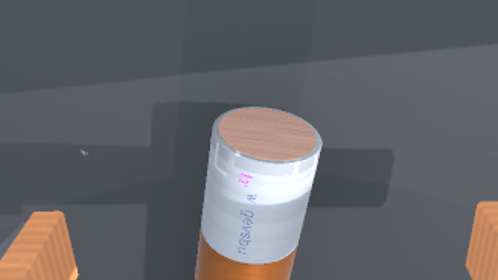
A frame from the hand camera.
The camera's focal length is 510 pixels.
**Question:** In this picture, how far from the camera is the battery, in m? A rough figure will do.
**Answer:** 0.10m.

